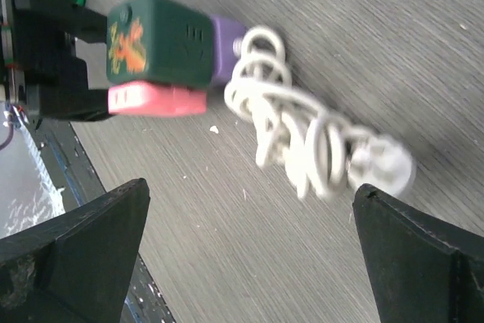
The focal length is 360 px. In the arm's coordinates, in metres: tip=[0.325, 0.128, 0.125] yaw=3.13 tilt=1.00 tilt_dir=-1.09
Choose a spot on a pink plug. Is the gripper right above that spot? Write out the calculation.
Pink plug: pixel (139, 98)
Going straight down, the gripper lands at: (333, 173)
Gap right in the image ≈ -0.120 m
Gap up in the image ≈ 0.049 m
Image right, in the arm's axes = (cos(yaw), sin(yaw)) = (cos(3.13), sin(3.13)) = (-1.000, 0.012)
Image up, in the arm's axes = (-sin(yaw), cos(yaw)) = (-0.012, -1.000)
Move = gap right × image right + gap up × image up = -0.120 × (-1.000, 0.012) + 0.049 × (-0.012, -1.000) = (0.119, -0.050) m
Goal = tip + move = (0.325, 0.128) + (0.119, -0.050) = (0.444, 0.078) m
Distance to move = √(0.119² + (-0.050)²) = 0.129 m
Lined up (within 0.02 m)? 0.129 ≥ 0.02, so no
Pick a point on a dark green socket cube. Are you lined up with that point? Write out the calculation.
Dark green socket cube: pixel (160, 33)
Going straight down, the gripper lands at: (333, 173)
Gap right in the image ≈ -0.099 m
Gap up in the image ≈ 0.090 m
Image right, in the arm's axes = (cos(yaw), sin(yaw)) = (cos(3.13), sin(3.13)) = (-1.000, 0.012)
Image up, in the arm's axes = (-sin(yaw), cos(yaw)) = (-0.012, -1.000)
Move = gap right × image right + gap up × image up = -0.099 × (-1.000, 0.012) + 0.090 × (-0.012, -1.000) = (0.098, -0.091) m
Goal = tip + move = (0.325, 0.128) + (0.098, -0.091) = (0.423, 0.037) m
Distance to move = √(0.098² + (-0.091)²) = 0.134 m
Lined up (within 0.02 m)? 0.134 ≥ 0.02, so no
